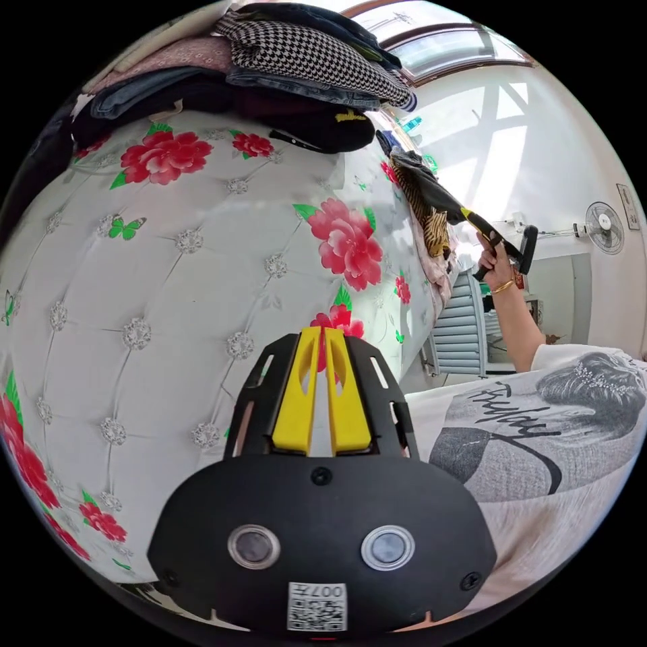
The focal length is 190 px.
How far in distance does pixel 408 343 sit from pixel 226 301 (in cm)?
42.1

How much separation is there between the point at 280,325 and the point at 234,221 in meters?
0.159

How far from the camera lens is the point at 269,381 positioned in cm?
8.1

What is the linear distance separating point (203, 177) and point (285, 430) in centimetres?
34.2

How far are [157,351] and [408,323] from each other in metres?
0.520

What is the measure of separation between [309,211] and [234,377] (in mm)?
304

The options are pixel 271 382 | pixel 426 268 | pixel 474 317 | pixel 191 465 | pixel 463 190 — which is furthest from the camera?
pixel 474 317

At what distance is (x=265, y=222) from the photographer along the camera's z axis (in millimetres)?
253

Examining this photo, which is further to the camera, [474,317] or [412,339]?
[474,317]

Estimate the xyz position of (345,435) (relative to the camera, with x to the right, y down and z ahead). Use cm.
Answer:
(0.7, 3.9, 6.3)

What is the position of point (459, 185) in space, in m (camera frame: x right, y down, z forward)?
(1.317, -1.407, 1.266)

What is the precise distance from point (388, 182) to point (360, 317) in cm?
63.2

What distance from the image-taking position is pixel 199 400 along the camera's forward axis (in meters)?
0.177

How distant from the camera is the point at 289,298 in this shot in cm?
26.7

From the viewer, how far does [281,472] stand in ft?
0.152

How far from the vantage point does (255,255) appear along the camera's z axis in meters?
0.239

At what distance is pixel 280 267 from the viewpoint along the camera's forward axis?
263mm

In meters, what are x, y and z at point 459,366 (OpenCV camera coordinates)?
(1.741, 0.496, 2.076)

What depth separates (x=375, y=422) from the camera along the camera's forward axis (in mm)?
67

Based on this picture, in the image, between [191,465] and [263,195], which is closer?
[191,465]

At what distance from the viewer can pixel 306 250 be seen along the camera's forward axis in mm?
296

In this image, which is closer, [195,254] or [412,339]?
[195,254]

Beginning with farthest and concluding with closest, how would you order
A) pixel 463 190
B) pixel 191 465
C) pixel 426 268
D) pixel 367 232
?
1. pixel 463 190
2. pixel 426 268
3. pixel 367 232
4. pixel 191 465
